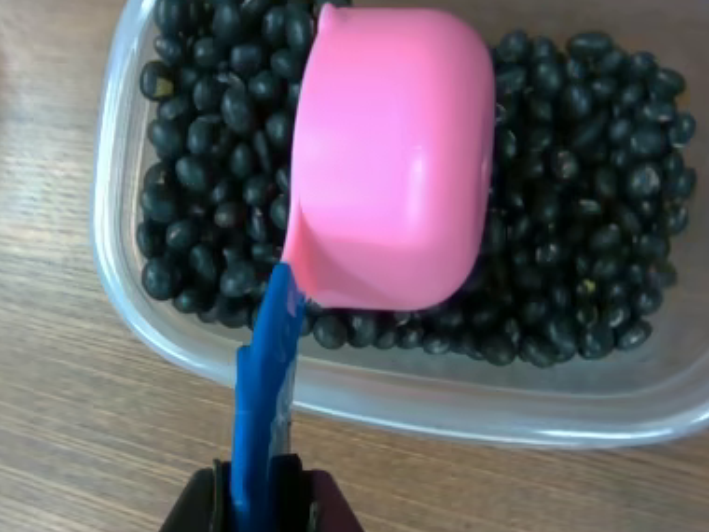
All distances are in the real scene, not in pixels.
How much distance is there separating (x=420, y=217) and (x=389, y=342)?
5.8 centimetres

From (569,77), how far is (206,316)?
11.8 centimetres

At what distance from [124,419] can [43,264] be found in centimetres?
6.8

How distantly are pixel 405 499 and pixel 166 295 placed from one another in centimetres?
11.6

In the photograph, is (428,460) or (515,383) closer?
(515,383)

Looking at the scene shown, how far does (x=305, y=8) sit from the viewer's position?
155mm

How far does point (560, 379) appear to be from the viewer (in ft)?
0.56

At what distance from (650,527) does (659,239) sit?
0.316 feet

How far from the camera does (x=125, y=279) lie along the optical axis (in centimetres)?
14.3

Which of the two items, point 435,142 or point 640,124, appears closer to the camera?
point 435,142

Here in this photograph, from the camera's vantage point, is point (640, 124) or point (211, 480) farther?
point (640, 124)

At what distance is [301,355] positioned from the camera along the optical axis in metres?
0.15

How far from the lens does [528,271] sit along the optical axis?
17.7cm

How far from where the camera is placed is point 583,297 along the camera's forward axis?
0.17 m

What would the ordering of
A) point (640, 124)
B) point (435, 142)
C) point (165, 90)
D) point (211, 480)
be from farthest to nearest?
point (640, 124) → point (165, 90) → point (435, 142) → point (211, 480)

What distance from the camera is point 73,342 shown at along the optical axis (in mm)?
220

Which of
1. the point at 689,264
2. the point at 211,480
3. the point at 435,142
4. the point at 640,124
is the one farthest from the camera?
the point at 689,264

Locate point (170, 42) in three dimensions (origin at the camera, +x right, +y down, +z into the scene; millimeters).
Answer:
(-46, -56, 147)

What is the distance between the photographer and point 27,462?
0.723 ft

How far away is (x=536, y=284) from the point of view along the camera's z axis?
175 millimetres

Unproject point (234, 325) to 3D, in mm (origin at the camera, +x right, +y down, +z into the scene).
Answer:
(-31, 15, 153)

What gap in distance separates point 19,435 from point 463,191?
0.648 ft

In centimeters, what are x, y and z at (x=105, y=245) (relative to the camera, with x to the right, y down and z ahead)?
(-6.1, -0.5, 14.2)
